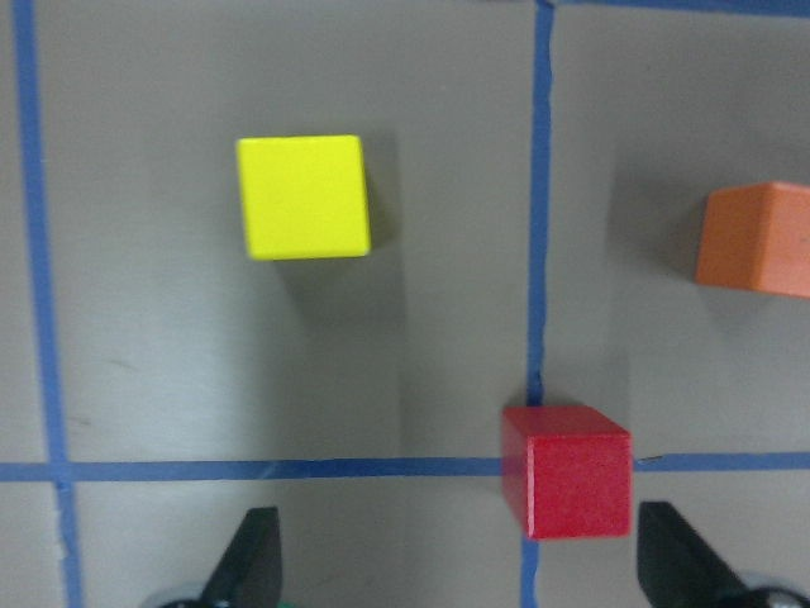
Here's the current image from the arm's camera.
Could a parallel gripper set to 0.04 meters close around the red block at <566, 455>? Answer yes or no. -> No.
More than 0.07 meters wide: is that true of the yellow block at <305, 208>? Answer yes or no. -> No.
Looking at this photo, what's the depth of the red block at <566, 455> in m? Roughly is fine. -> About 0.26 meters from the camera.
